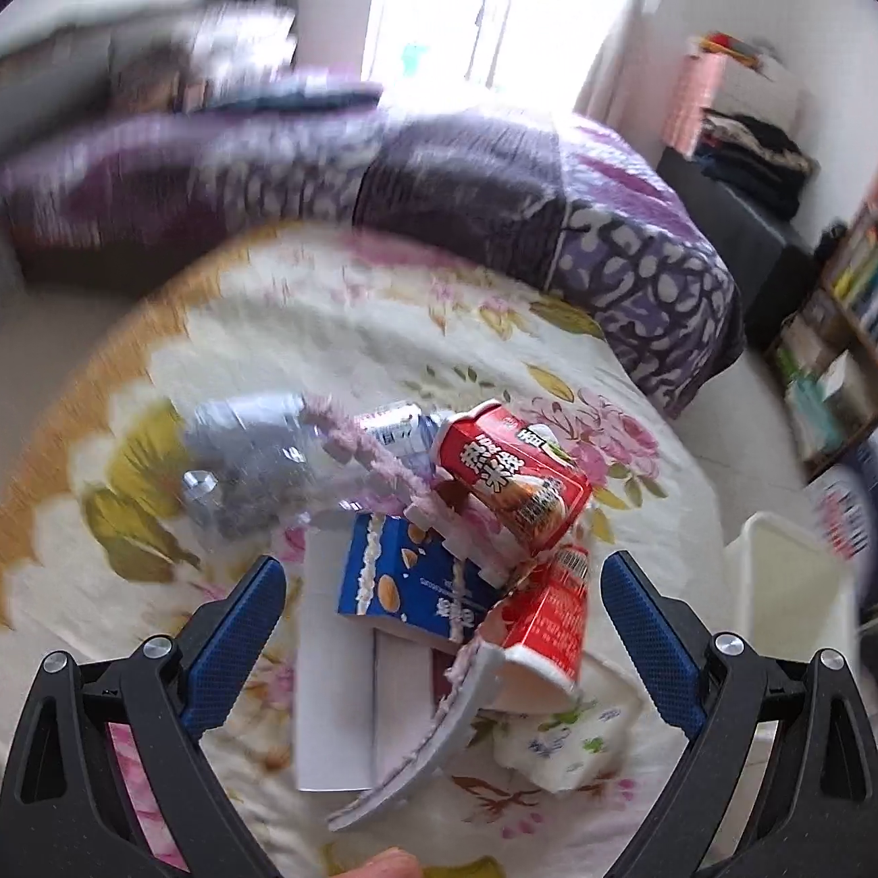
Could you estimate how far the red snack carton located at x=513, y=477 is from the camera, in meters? It's roughly 0.209 meters from the lens.
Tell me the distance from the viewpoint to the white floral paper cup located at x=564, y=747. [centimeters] It's roughly 17.0 centimeters from the lens.
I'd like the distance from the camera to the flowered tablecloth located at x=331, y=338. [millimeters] It's roughly 342 millimeters from the lens.
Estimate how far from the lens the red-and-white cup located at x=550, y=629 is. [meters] Its depth is about 0.177 meters.
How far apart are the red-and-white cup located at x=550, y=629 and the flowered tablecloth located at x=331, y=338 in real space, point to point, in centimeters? roughly 28.4 centimeters
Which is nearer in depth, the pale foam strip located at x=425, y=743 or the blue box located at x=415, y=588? That's the pale foam strip.
